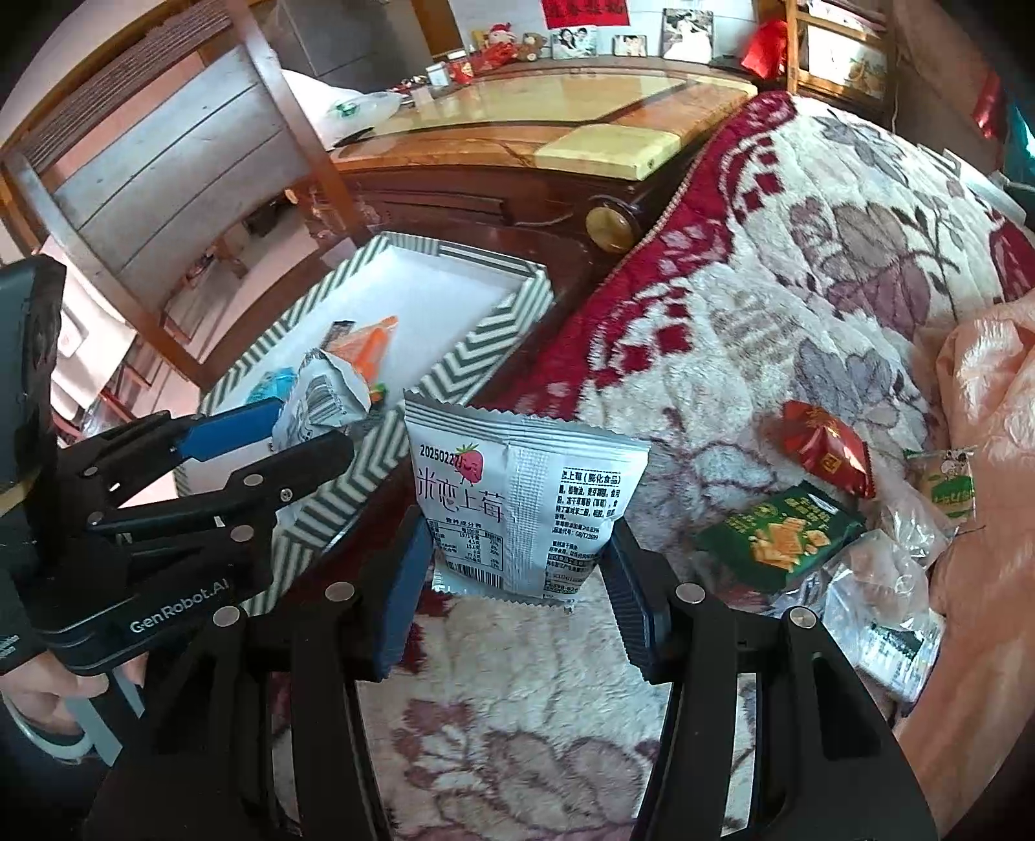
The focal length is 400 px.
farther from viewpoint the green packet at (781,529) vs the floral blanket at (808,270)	The floral blanket.
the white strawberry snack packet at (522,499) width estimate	5.4 centimeters.
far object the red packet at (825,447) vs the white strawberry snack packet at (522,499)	The red packet.
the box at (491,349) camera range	26.6 centimeters.
